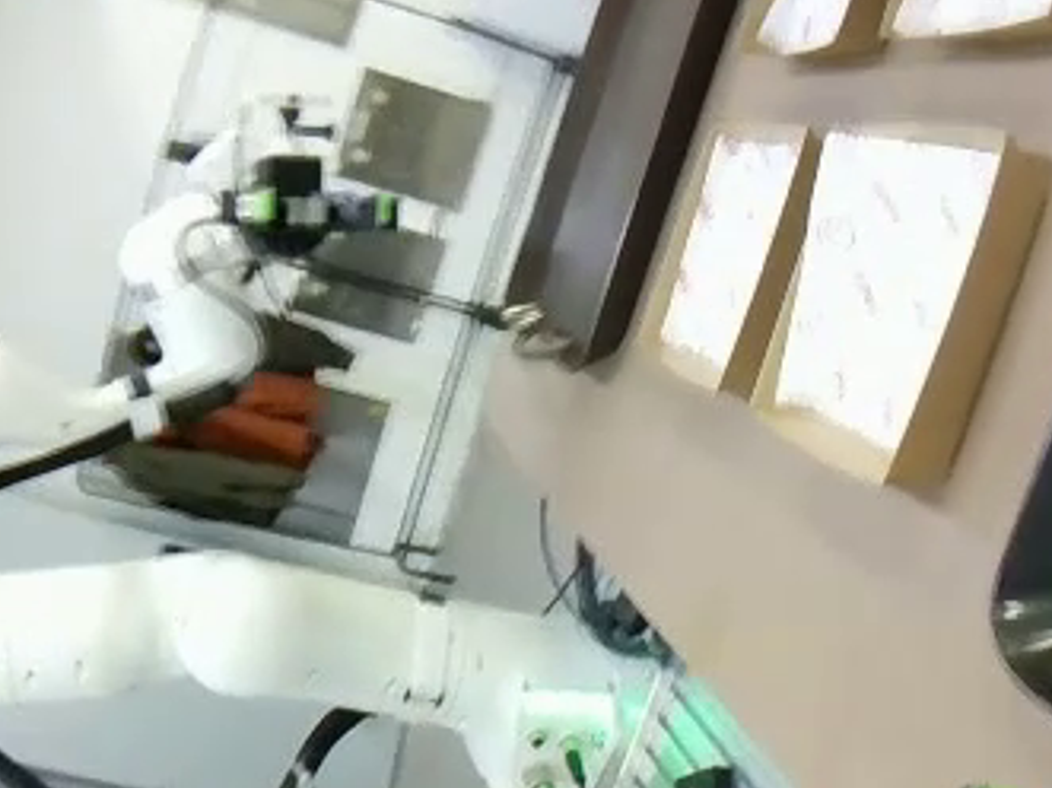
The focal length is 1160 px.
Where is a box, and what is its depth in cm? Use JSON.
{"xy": [923, 217], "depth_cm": 46.7}
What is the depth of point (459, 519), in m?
4.360
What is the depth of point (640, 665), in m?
0.980
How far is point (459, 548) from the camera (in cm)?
428.2
